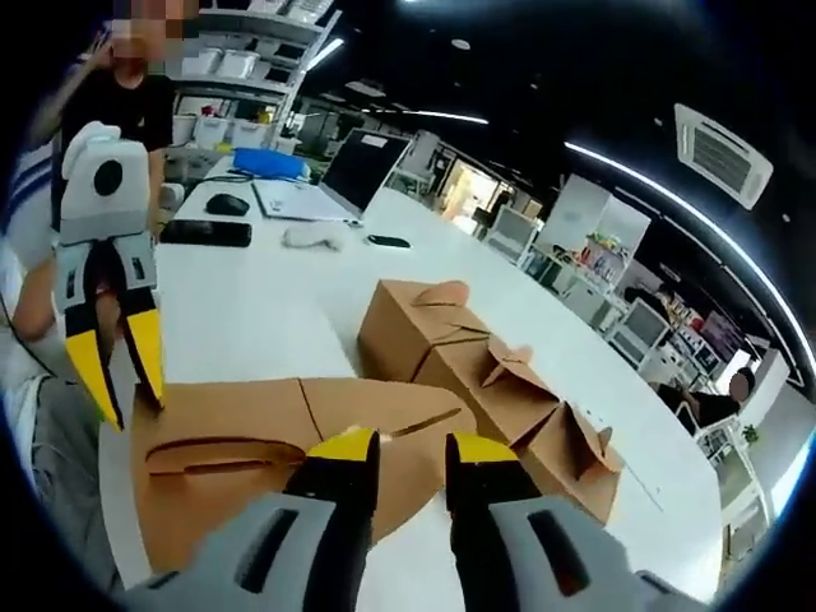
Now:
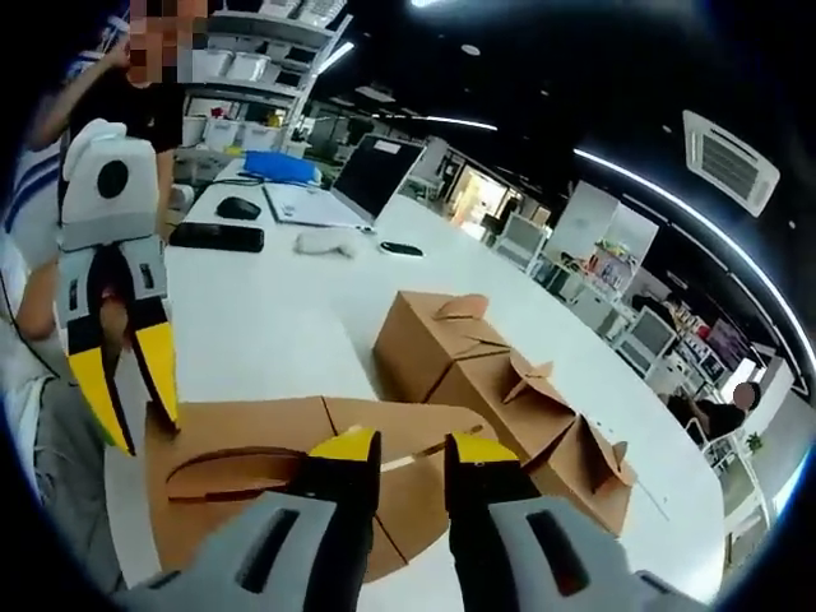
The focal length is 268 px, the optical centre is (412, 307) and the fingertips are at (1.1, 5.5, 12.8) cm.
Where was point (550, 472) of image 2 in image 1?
[532, 458]
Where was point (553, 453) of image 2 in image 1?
[535, 438]
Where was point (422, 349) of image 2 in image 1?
[403, 336]
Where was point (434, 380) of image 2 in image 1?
[414, 366]
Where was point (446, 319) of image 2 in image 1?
[426, 306]
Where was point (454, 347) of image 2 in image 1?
[433, 333]
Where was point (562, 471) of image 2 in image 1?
[544, 456]
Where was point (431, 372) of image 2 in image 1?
[412, 359]
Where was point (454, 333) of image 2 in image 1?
[434, 319]
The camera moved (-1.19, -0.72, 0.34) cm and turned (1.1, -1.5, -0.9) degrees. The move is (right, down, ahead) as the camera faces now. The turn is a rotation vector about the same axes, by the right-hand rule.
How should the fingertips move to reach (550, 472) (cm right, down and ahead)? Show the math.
Match in image 1: (532, 458)
Lens distortion: too large to triangulate
Depth by eye ≈ 13.9 cm
Right of the camera ≈ 9.4 cm
Down from the camera ≈ 11.2 cm
From the fingertips = (right, down, depth) - fingertips = (9.4, 11.2, 13.9) - (1.1, 5.5, 12.8) = (8.3, 5.7, 1.1) cm
Would closing now pinch that exact spot? no
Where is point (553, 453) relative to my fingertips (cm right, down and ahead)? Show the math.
Match in image 1: (535, 438)
Lens distortion: too large to triangulate
Depth by eye ≈ 15.1 cm
Right of the camera ≈ 10.1 cm
Down from the camera ≈ 10.4 cm
From the fingertips = (right, down, depth) - fingertips = (10.1, 10.4, 15.1) - (1.1, 5.5, 12.8) = (9.0, 4.9, 2.3) cm
Would closing now pinch that exact spot? no
